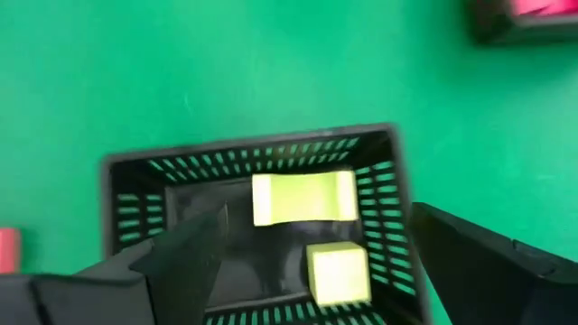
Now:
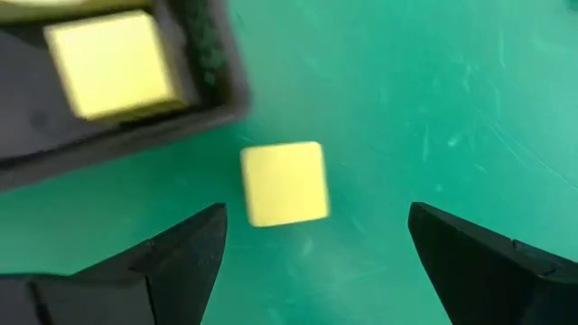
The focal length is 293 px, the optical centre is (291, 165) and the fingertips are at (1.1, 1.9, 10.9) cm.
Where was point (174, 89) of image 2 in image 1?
[369, 294]
